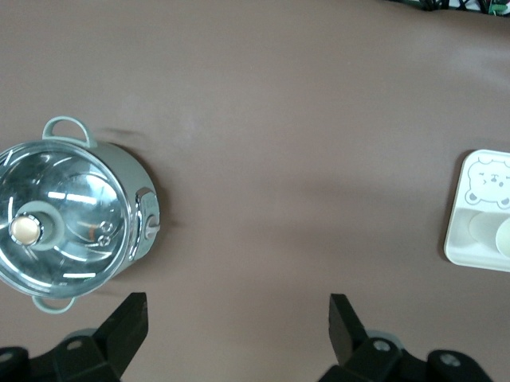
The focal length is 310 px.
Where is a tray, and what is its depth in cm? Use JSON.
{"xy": [456, 239], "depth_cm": 58.7}
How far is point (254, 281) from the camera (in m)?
0.604
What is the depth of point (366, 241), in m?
0.594
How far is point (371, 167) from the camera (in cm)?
57.8
